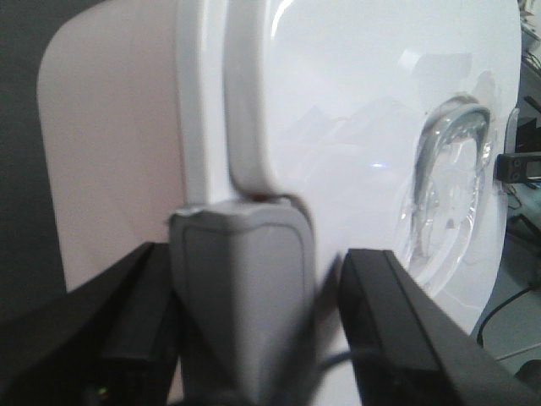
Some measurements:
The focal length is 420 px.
| depth to the white bin near (110, 144) (cm) | 11.4 |
| the recessed handle near (449, 178) depth (from camera) (cm) | 19.7 |
| measured depth of the grey latch near (240, 287) (cm) | 8.4 |
